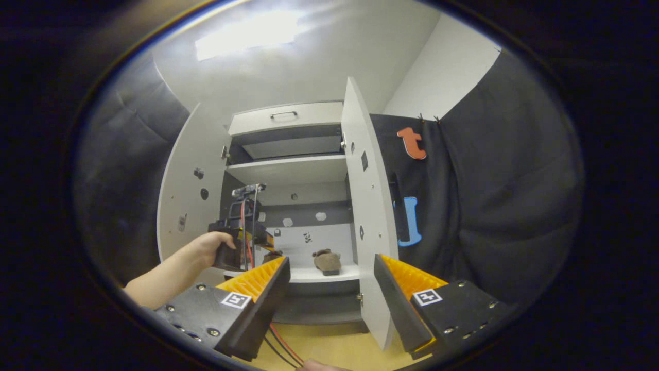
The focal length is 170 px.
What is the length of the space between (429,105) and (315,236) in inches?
57.28

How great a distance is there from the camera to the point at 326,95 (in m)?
1.67

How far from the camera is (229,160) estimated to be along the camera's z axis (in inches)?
22.42

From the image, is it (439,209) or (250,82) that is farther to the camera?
(250,82)

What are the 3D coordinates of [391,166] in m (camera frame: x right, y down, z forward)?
(0.346, -0.149, 0.893)

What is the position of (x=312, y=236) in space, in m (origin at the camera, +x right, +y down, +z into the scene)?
(-0.082, 0.239, 0.719)

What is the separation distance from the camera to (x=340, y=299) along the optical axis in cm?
55.8

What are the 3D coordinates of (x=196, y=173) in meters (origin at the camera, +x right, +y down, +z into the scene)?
(-0.397, -0.053, 0.367)

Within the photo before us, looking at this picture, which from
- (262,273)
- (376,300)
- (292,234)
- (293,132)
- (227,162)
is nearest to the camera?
(262,273)

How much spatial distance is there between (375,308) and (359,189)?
332 mm

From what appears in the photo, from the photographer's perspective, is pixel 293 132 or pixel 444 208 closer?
pixel 293 132

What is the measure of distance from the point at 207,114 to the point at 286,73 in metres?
1.42

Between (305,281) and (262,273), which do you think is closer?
(262,273)

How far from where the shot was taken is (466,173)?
767mm

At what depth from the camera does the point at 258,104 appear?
1.66m

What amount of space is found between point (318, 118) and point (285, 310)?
86.2 cm

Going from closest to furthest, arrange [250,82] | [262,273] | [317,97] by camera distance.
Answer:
1. [262,273]
2. [250,82]
3. [317,97]

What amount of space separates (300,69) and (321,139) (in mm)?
1303

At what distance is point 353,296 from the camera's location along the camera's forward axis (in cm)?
57.9

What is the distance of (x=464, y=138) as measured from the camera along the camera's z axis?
2.470 feet

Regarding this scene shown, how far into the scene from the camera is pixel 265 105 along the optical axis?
1.69m

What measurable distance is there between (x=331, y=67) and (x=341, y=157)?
1465mm

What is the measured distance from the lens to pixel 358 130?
1.168 feet
